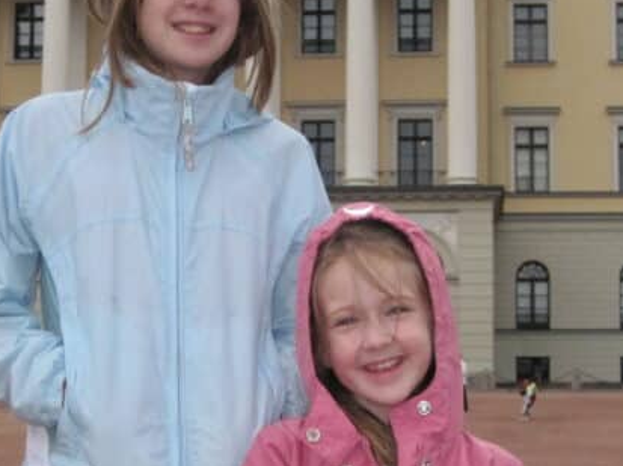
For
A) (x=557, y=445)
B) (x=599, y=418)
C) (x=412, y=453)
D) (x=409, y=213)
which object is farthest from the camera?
(x=409, y=213)

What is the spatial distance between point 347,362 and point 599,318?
43417 mm

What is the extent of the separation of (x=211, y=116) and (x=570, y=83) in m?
45.0

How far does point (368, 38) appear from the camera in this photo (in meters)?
43.4

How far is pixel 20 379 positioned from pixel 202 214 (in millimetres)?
556

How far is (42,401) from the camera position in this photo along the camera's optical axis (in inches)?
112

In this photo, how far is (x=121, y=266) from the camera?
2975mm

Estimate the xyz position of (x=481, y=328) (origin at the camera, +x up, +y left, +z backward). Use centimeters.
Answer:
(-301, -538, -4214)

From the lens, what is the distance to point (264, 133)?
325 centimetres

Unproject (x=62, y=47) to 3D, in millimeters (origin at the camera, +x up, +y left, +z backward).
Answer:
(6102, 8200, -43950)

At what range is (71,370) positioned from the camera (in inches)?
114

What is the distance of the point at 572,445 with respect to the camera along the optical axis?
21974 millimetres

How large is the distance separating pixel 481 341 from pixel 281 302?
39.3m

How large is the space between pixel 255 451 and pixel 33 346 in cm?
54

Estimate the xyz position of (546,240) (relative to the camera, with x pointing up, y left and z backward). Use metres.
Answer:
(-0.27, -8.07, -45.96)

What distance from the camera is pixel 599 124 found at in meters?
46.7

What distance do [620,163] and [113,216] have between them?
44.9 meters

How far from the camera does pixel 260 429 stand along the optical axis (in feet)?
9.77

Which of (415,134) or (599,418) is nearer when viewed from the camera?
(599,418)

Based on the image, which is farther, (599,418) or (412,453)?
(599,418)

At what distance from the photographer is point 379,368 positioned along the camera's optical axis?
3036 millimetres

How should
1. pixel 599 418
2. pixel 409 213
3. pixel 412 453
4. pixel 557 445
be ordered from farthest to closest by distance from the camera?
pixel 409 213 > pixel 599 418 > pixel 557 445 > pixel 412 453

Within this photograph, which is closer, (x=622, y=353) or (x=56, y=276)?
(x=56, y=276)
